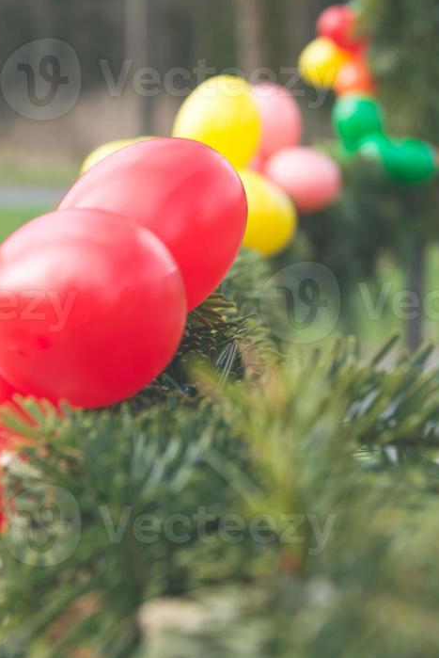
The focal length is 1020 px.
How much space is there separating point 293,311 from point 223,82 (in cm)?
113

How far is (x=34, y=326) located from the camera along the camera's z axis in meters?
0.81

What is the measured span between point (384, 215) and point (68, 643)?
3.30 meters

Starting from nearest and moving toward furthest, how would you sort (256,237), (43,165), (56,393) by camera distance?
(56,393), (256,237), (43,165)

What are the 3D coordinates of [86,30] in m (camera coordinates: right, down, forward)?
(-3.13, -6.99, 23.92)

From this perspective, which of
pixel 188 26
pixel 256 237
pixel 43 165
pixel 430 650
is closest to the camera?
pixel 430 650

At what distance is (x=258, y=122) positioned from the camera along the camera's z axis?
2288 mm

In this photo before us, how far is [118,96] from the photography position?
14574 mm

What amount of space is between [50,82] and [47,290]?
1784cm

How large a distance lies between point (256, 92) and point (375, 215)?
36.8 inches

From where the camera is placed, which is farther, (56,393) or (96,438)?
(56,393)

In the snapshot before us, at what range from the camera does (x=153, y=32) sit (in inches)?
356

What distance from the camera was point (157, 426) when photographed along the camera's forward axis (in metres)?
0.69

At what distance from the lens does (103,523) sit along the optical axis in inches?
23.3

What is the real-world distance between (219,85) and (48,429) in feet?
5.48

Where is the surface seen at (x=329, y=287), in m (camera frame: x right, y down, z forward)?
(0.38, -0.14, 3.55)

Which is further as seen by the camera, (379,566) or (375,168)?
(375,168)

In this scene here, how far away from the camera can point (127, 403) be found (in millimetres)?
873

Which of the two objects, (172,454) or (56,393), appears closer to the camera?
(172,454)

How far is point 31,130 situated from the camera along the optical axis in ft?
53.8

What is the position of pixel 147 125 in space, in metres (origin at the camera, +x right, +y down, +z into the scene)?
(-0.56, -1.57, 7.89)

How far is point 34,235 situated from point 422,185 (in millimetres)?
3212

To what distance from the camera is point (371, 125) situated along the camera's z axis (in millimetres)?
3887
